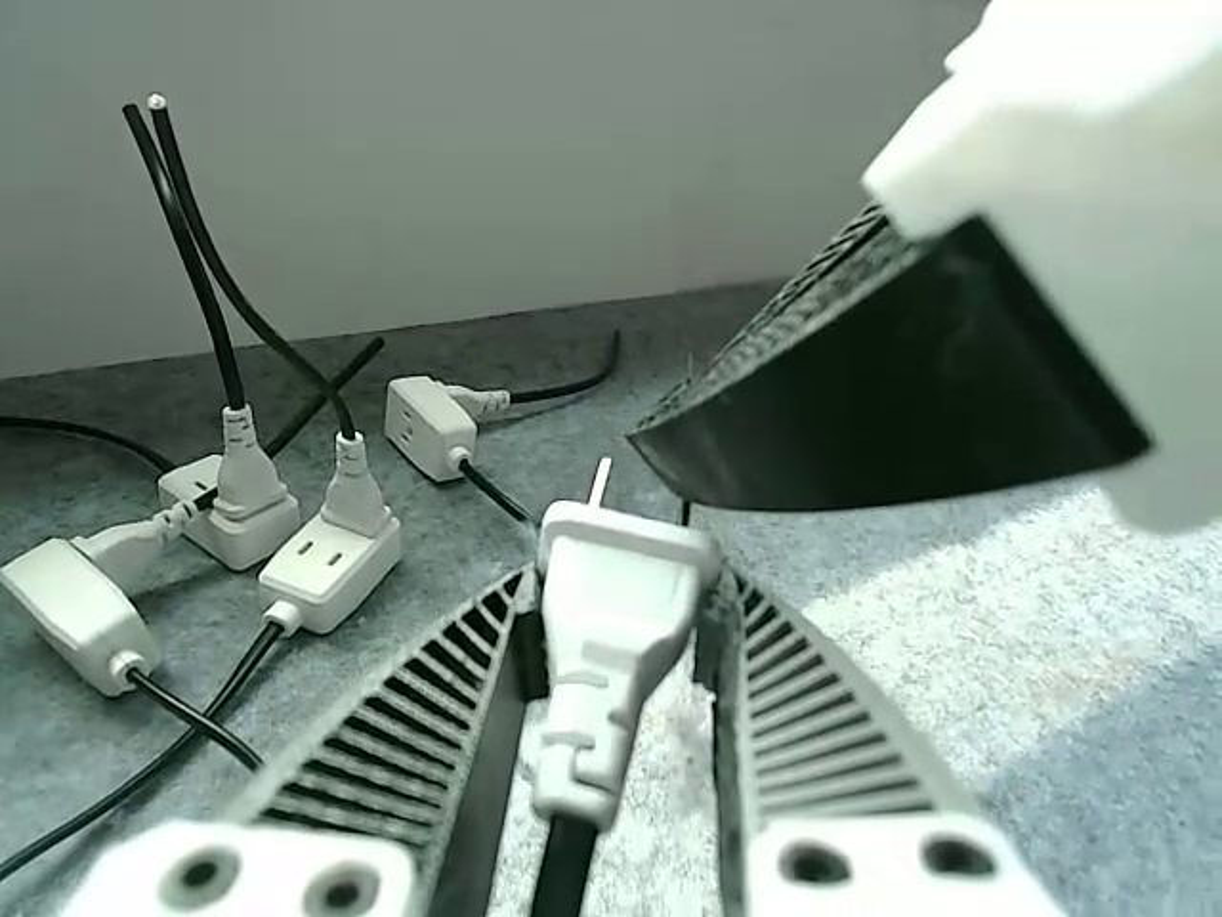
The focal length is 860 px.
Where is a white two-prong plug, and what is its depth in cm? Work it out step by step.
Pixel: (608, 640)
Edge pixels: (554, 814), (639, 518)
Apparent size = √((639 - 554)² + (814 - 518)²) = 308 px
Actual size ≈ 4.2 cm
Depth = focal length × actual size / apparent size = 860 × 4.2 / 308 = 11.7 cm
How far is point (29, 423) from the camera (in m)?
0.391
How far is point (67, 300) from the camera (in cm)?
38.8
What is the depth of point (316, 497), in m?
0.380
